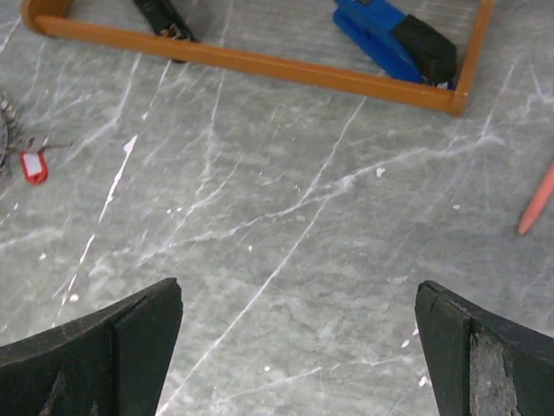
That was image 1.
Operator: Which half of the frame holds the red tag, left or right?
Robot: left
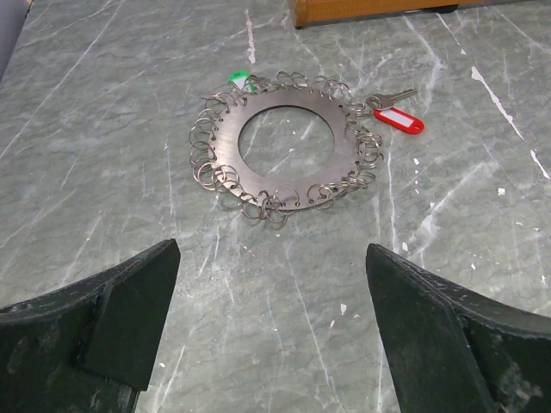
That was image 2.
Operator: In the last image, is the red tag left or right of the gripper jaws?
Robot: right
